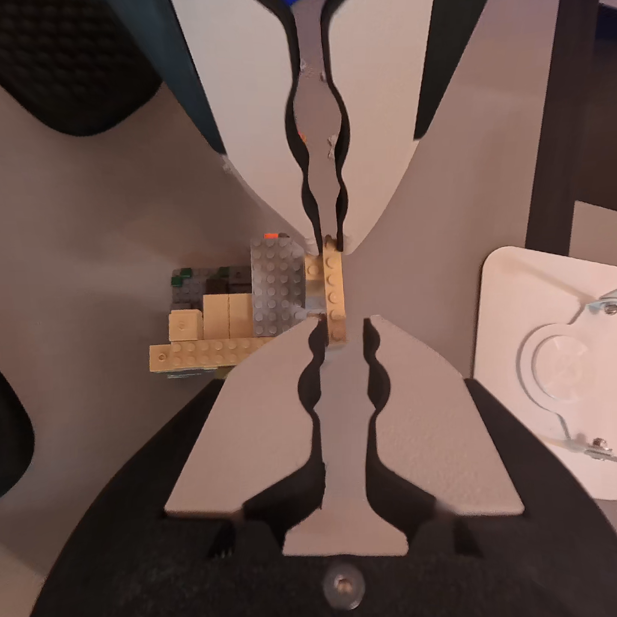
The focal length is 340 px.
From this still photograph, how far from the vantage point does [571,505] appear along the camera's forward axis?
0.181ft

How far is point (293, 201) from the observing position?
0.133 m

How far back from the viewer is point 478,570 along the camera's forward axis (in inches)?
1.75

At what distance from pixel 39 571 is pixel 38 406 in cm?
12.6

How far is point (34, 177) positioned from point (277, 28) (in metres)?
0.346

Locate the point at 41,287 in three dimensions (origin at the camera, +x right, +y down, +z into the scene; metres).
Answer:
(-0.224, -0.014, 0.327)

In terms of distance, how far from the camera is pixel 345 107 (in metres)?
0.108

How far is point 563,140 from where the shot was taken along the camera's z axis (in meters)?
0.364

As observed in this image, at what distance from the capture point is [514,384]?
297 mm

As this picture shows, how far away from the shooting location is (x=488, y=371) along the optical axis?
30.0cm

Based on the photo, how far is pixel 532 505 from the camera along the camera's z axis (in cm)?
5.6

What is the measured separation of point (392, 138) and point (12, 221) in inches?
14.24

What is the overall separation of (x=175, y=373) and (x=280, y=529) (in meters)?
0.243

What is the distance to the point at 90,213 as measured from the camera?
34.4 centimetres

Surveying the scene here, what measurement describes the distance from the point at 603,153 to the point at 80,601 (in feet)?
1.695

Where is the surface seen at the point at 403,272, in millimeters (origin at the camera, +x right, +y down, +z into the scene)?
(95, -32, 329)

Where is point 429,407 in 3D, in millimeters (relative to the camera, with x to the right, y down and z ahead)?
(31, 25, 80)
